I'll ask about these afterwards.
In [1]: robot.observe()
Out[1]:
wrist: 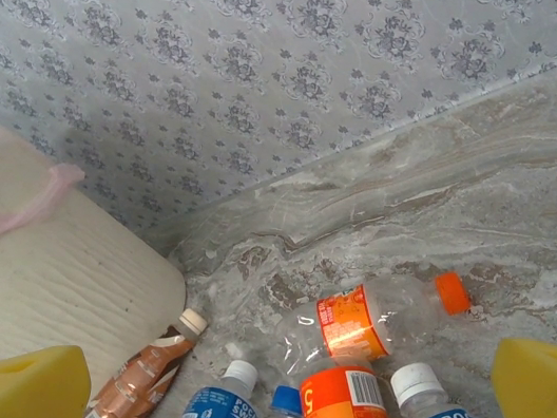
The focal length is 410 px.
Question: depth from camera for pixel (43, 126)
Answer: 661 mm from the camera.

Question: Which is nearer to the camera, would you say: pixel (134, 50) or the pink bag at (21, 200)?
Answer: The pink bag at (21, 200) is closer.

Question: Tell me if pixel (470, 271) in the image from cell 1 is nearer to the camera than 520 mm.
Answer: yes

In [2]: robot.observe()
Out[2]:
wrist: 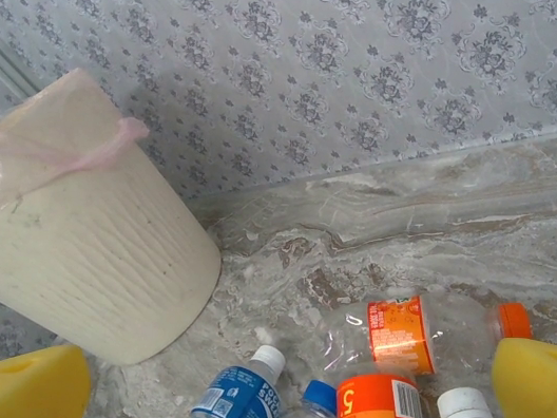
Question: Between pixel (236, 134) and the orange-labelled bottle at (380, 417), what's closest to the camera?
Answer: The orange-labelled bottle at (380, 417), by the look of it.

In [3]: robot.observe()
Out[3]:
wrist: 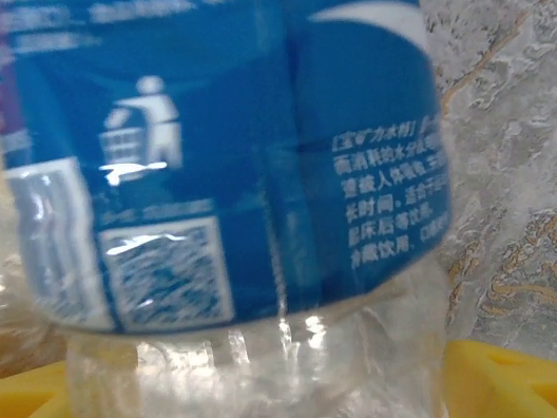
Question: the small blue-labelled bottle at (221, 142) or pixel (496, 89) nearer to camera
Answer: the small blue-labelled bottle at (221, 142)

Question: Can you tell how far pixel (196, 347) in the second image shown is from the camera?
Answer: 488 mm, roughly.

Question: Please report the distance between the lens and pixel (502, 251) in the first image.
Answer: 326 mm from the camera.

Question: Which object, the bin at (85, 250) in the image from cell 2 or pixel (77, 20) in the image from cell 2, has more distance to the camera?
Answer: The more distant is pixel (77, 20) in the image from cell 2.

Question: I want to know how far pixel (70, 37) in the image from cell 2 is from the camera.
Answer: Roughly 638 mm from the viewpoint.

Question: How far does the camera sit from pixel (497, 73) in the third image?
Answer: 96 mm or so.

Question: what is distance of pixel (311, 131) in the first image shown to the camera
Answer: Around 562 mm.

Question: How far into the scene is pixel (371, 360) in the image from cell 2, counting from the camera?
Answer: Pixel (371, 360) in the image from cell 2 sits about 308 mm away.

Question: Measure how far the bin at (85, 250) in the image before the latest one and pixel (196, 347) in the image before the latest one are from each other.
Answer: Around 172 mm.

